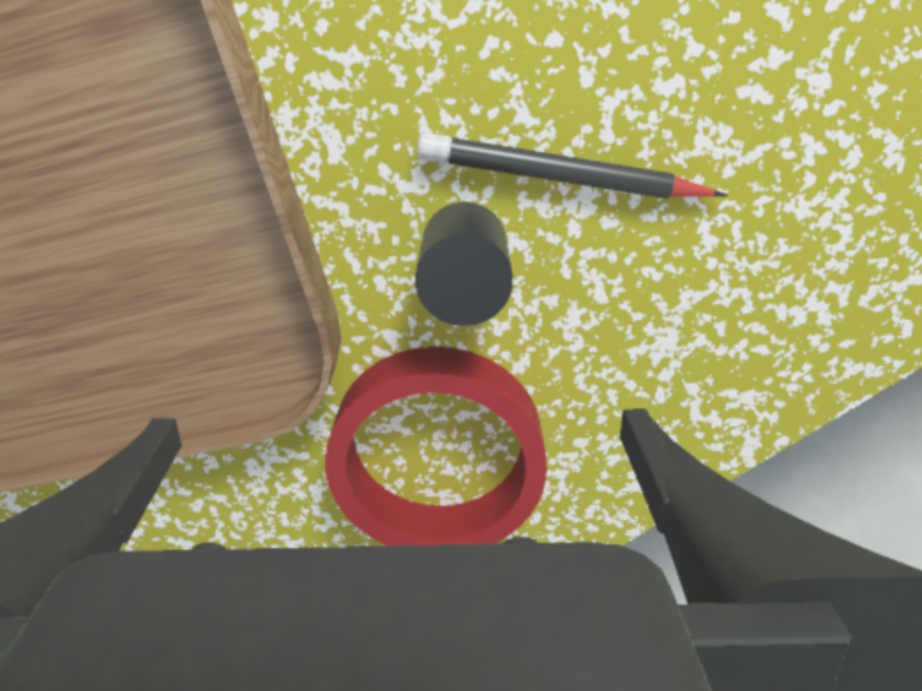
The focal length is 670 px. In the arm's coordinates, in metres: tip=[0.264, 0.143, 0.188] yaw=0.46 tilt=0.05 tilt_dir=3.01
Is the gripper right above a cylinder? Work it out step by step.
Cylinder: at (463, 265)
Going straight down, the gripper lands at: (427, 258)
Offset right in the image ~ 0.012 m
Offset up in the image ~ -0.003 m
Image right, in the arm's axes = (cos(yaw), sin(yaw)) = (cos(0.46), sin(0.46)) = (0.896, 0.444)
Image up, in the arm's axes = (-sin(yaw), cos(yaw)) = (-0.444, 0.896)
Move = offset right * image right + offset up * image up = 0.012 * (0.896, 0.444) + (-0.003) * (-0.444, 0.896) = (0.012, 0.003) m
Target = tip + move = (0.264, 0.143) + (0.012, 0.003) = (0.276, 0.146) m
Length of the move = sqrt(0.012**2 + 0.003**2) = 0.012 m
Lined up (within 0.02 m)? 0.012 < 0.02, so yes
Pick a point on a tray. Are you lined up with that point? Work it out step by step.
Tray: at (76, 197)
Going straight down, the gripper lands at: (427, 258)
Offset right in the image ~ -0.139 m
Offset up in the image ~ 0.013 m
Image right, in the arm's axes = (cos(yaw), sin(yaw)) = (cos(0.46), sin(0.46)) = (0.896, 0.444)
Image up, in the arm's axes = (-sin(yaw), cos(yaw)) = (-0.444, 0.896)
Move = offset right * image right + offset up * image up = -0.139 * (0.896, 0.444) + 0.013 * (-0.444, 0.896) = (-0.130, -0.050) m
Target = tip + move = (0.264, 0.143) + (-0.130, -0.050) = (0.134, 0.093) m
Length of the move = sqrt((-0.130)**2 + (-0.050)**2) = 0.139 m
Lined up (within 0.02 m)? 0.139 >= 0.02, so no
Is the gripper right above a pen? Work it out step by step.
Pen: at (559, 168)
Going straight down, the gripper lands at: (427, 258)
Offset right in the image ~ 0.047 m
Offset up in the image ~ 0.023 m
Image right, in the arm's axes = (cos(yaw), sin(yaw)) = (cos(0.46), sin(0.46)) = (0.896, 0.444)
Image up, in the arm's axes = (-sin(yaw), cos(yaw)) = (-0.444, 0.896)
Move = offset right * image right + offset up * image up = 0.047 * (0.896, 0.444) + 0.023 * (-0.444, 0.896) = (0.032, 0.041) m
Target = tip + move = (0.264, 0.143) + (0.032, 0.041) = (0.296, 0.184) m
Length of the move = sqrt(0.032**2 + 0.041**2) = 0.052 m
Lined up (within 0.02 m)? 0.052 >= 0.02, so no
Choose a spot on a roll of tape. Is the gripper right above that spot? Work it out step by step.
Roll of tape: at (424, 518)
Going straight down, the gripper lands at: (427, 258)
Offset right in the image ~ -0.007 m
Offset up in the image ~ -0.138 m
Image right, in the arm's axes = (cos(yaw), sin(yaw)) = (cos(0.46), sin(0.46)) = (0.896, 0.444)
Image up, in the arm's axes = (-sin(yaw), cos(yaw)) = (-0.444, 0.896)
Move = offset right * image right + offset up * image up = -0.007 * (0.896, 0.444) + (-0.138) * (-0.444, 0.896) = (0.055, -0.127) m
Target = tip + move = (0.264, 0.143) + (0.055, -0.127) = (0.319, 0.016) m
Length of the move = sqrt(0.055**2 + (-0.127)**2) = 0.138 m
Lined up (within 0.02 m)? 0.138 >= 0.02, so no
